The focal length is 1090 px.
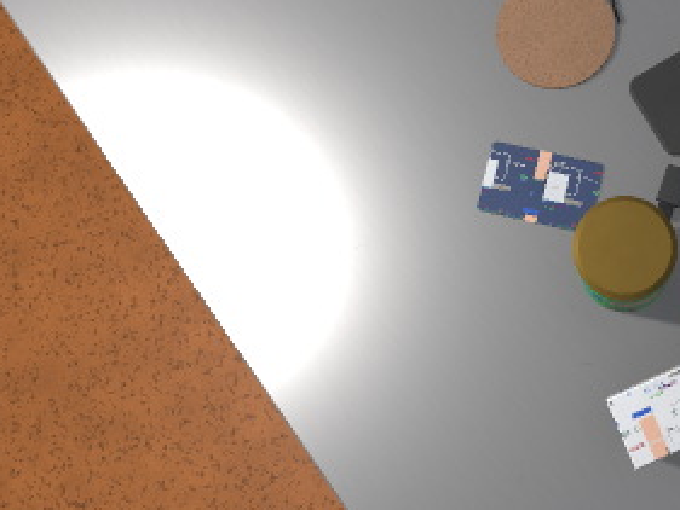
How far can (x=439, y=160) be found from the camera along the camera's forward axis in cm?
82.0

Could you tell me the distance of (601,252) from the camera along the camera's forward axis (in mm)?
663

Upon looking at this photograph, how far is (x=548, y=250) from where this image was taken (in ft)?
2.599

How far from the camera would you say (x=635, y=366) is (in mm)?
767

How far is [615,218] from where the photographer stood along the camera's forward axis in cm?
66.3

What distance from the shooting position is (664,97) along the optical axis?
775 millimetres

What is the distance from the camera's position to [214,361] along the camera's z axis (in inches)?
64.51

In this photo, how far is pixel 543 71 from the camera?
80.4 cm
